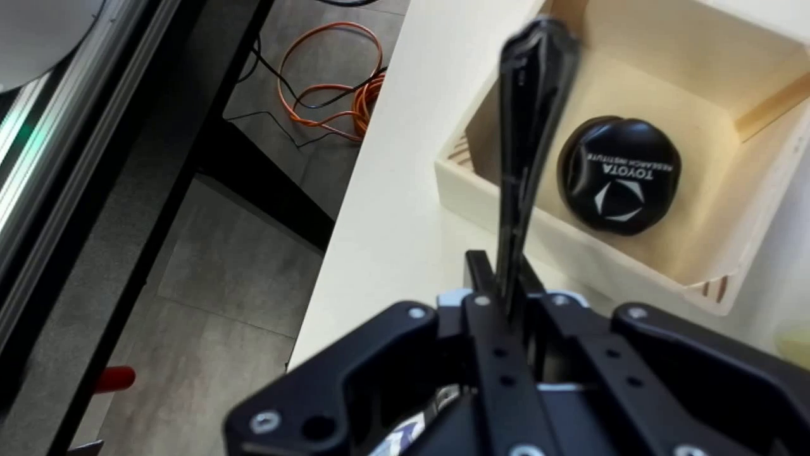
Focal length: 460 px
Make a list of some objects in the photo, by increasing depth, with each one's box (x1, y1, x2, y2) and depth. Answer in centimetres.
- light wooden box: [435, 0, 810, 315], 24.6 cm
- red plastic handle: [94, 366, 136, 394], 41.6 cm
- orange cable: [277, 22, 385, 142], 119.6 cm

